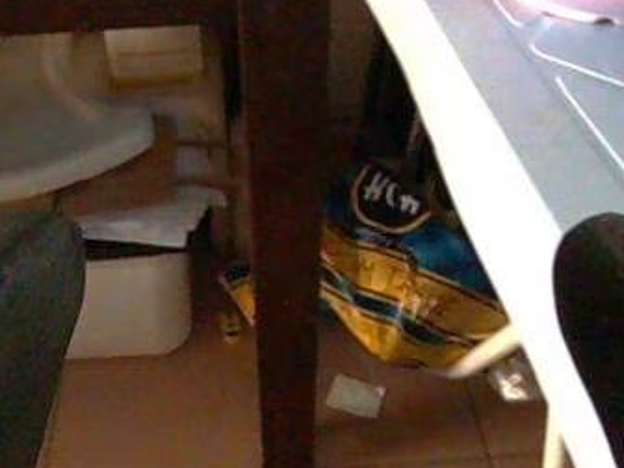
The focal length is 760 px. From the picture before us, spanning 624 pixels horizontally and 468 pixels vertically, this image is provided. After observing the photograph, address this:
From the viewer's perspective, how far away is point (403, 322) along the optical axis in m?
0.85

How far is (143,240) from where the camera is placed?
0.87 metres

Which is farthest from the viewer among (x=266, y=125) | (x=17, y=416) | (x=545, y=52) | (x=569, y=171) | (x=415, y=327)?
(x=415, y=327)

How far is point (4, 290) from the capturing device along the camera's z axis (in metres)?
0.07

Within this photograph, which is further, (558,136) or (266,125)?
(266,125)

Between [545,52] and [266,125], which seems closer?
[545,52]

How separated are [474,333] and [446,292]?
0.05 m

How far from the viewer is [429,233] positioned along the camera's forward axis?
0.88 m

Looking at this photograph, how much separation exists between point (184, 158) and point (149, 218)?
0.10 metres

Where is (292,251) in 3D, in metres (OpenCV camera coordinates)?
(-0.017, 0.015, 0.645)

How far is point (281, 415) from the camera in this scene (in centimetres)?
81.8

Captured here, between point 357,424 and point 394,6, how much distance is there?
0.68m

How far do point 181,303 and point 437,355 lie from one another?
331 millimetres

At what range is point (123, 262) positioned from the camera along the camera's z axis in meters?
0.88

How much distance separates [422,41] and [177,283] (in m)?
0.67

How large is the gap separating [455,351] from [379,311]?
0.10 m

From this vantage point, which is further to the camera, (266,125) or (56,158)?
(56,158)

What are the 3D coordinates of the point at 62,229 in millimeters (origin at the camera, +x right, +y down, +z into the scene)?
(-31, -1, 93)

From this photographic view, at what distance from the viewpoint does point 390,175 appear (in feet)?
3.02

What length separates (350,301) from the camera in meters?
0.88

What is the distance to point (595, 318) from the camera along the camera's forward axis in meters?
0.09

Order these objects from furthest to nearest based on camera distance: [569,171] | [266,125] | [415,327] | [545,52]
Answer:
1. [415,327]
2. [266,125]
3. [545,52]
4. [569,171]

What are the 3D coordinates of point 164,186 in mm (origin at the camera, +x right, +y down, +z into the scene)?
(-177, -57, 892)
